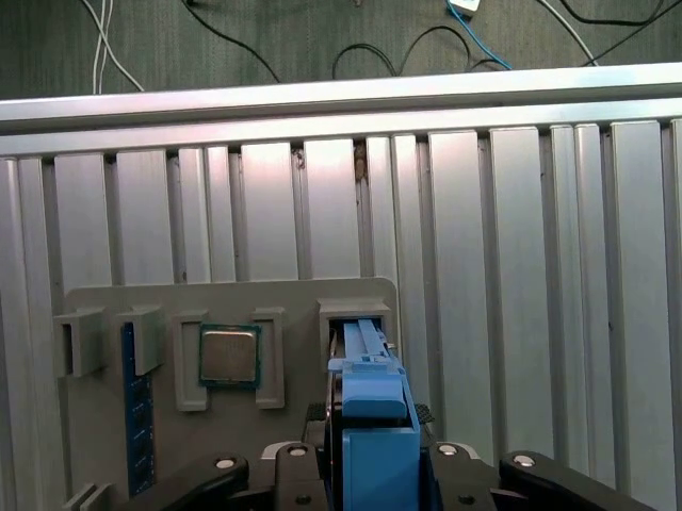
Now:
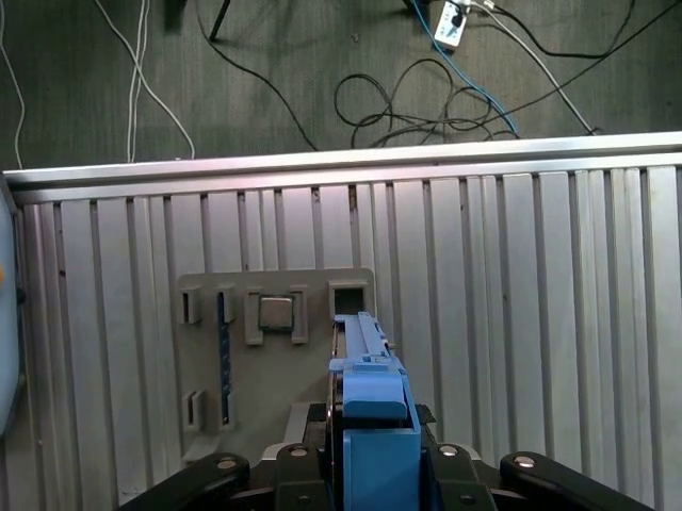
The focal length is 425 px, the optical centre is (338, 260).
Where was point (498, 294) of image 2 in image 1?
[601, 321]
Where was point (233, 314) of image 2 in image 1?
[158, 357]
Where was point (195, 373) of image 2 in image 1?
[95, 455]
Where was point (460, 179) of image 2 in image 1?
[541, 129]
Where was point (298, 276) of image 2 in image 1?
[269, 292]
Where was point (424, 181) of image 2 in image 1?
[480, 133]
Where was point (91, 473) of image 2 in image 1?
out of view
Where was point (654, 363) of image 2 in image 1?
out of view
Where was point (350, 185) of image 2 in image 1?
[355, 139]
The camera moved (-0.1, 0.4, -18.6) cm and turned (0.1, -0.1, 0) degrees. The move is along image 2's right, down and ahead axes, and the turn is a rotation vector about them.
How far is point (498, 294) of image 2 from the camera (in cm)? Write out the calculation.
Match in image 1: (601, 321)
Lens distortion: small
With the camera's turn undone = (601, 321) rotated by (-0.1, 0.1, 0) degrees = (602, 322)
Disparity in x = 602 − 498 = 104 px
Pixels from centre = 602 − 338 = 264 px
Depth = (focal length × move right − pixels from centre × move ahead) ÷ disparity = (425 × (-0.1) − 264 × (-18.6)) ÷ 104 = (-42.5 − (-4910.4)) ÷ 104 = 4867.9 ÷ 104 = 46.8 cm
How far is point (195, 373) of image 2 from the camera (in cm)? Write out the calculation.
Match in image 1: (95, 455)
Lens distortion: small
With the camera's turn undone = (95, 455) rotated by (-0.1, 0.1, 0) degrees = (96, 456)
Disparity in x = 96 − 195 = -99 px
Pixels from centre = 96 − 338 = -242 px
Depth = (focal length × move right − pixels from centre × move ahead) ÷ disparity = (425 × (-0.1) − (-242) × (-18.6)) ÷ (-99) = (-42.5 − 4501.2) ÷ (-99) = -4543.7 ÷ (-99) = 45.9 cm
